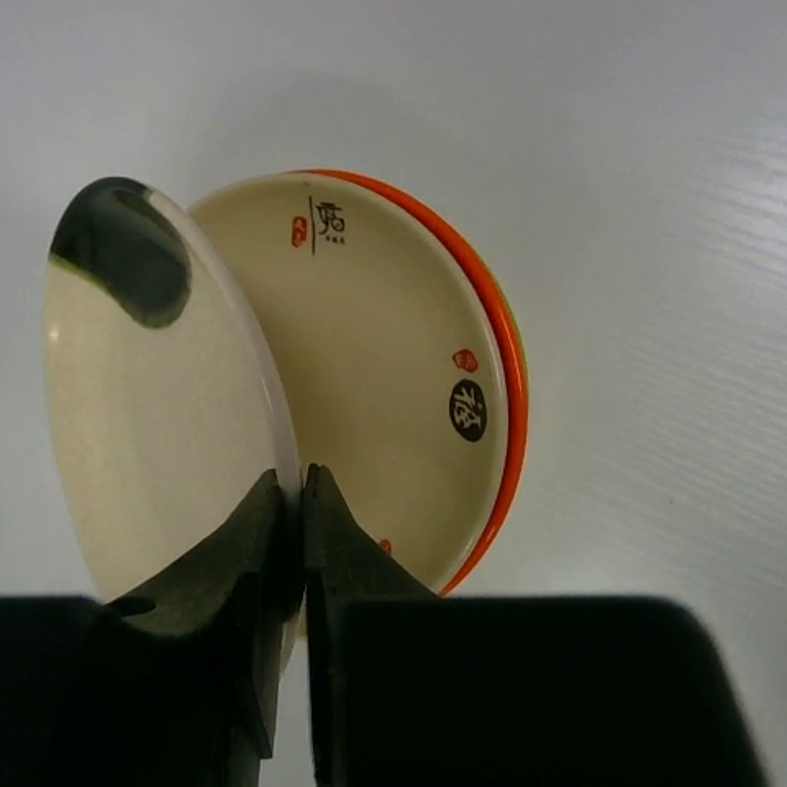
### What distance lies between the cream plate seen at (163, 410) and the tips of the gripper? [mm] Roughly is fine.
66

